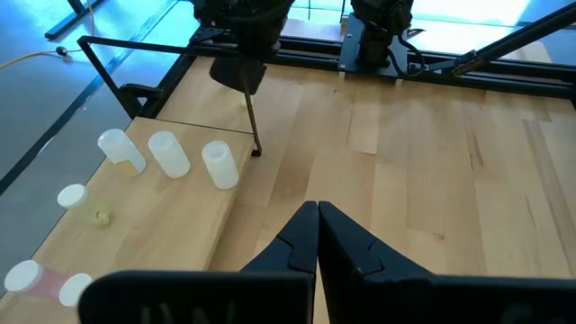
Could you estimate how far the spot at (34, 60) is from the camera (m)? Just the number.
2.088
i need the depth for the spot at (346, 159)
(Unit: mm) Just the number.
449
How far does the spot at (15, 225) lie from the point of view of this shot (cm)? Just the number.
133.2
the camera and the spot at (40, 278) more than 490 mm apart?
No
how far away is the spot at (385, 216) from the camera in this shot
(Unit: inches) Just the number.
15.5
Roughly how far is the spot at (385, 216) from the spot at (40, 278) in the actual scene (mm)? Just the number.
380
